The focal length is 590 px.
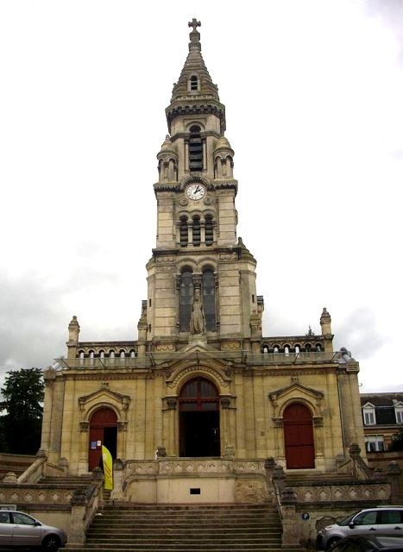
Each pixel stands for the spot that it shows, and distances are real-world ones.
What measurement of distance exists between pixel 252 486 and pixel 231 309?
1340 cm

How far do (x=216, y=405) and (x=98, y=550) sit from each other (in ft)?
50.4

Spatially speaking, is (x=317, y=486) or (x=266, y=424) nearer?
(x=317, y=486)

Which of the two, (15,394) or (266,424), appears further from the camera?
(15,394)

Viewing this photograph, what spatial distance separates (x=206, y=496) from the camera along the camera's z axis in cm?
2544

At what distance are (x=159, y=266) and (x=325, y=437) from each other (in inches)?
578

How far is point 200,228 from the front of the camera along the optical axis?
39750 mm

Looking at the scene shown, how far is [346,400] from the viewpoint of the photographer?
112 ft

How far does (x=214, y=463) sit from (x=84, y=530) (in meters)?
7.48

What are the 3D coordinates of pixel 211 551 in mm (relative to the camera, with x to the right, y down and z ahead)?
(324, 8633, 18625)

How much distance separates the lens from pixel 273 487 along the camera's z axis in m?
23.1

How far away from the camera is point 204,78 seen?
149 ft

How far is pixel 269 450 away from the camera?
1307 inches

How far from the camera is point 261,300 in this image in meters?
45.2

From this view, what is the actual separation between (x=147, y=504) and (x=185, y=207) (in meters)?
21.7

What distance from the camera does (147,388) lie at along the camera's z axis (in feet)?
114

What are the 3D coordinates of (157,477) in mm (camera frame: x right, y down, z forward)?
(-1934, 8855, 26141)

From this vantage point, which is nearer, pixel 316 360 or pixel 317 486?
pixel 317 486

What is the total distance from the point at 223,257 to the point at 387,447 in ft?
69.4

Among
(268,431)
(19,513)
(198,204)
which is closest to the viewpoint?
(19,513)

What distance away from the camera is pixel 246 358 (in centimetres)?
3469

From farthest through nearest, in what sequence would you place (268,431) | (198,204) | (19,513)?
(198,204), (268,431), (19,513)

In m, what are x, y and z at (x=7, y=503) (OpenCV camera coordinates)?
(-7.18, 8.41, 22.00)
